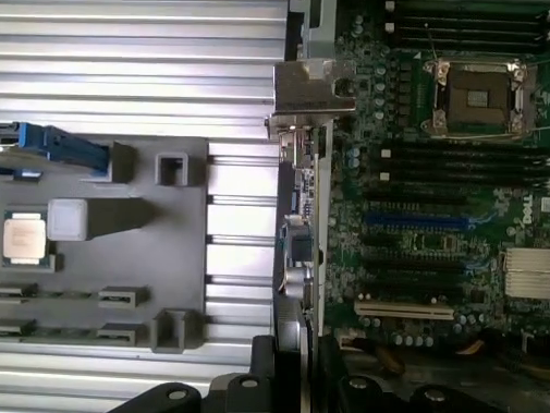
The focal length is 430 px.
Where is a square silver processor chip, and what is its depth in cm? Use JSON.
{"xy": [25, 229], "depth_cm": 41.1}
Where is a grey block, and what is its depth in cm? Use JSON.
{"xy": [175, 327], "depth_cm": 40.1}
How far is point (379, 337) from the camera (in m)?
0.390
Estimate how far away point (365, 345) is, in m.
0.356
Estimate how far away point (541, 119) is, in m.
0.392
